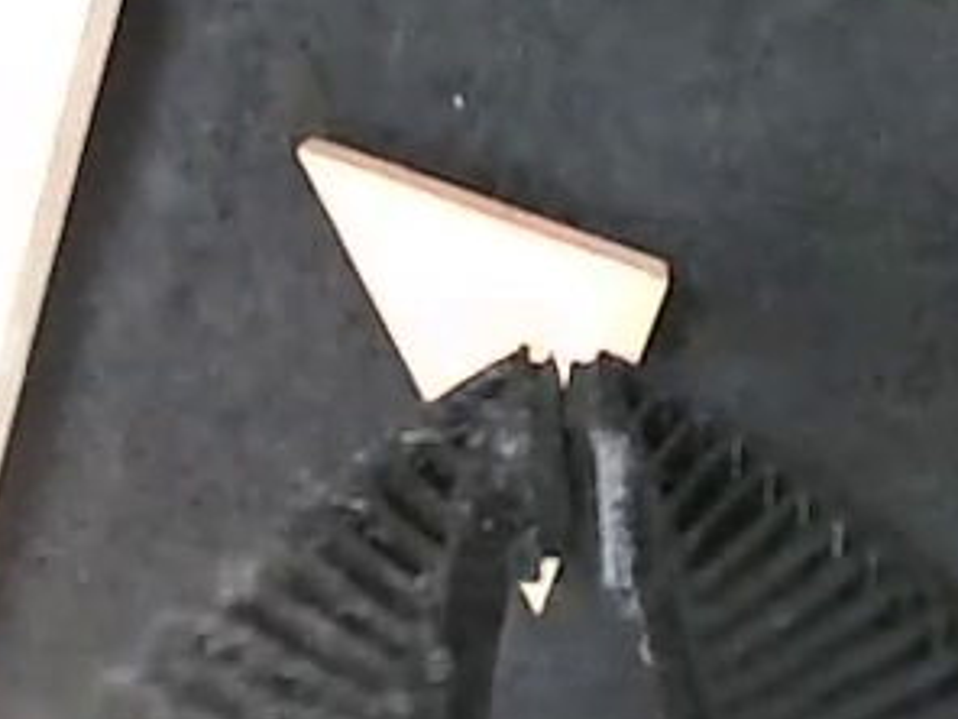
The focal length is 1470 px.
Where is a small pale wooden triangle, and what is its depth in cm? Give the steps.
Location: (477, 257)
Edges: (420, 393), (490, 198)
Apparent span = √((490 - 420)² + (393 - 198)²) = 207 px
True span ≈ 2.0 cm
Depth = focal length × true span / apparent span = 1470 × 2.0 / 207 = 14.2 cm
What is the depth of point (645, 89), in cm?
13.4
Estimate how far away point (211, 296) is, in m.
0.137
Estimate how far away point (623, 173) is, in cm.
13.6
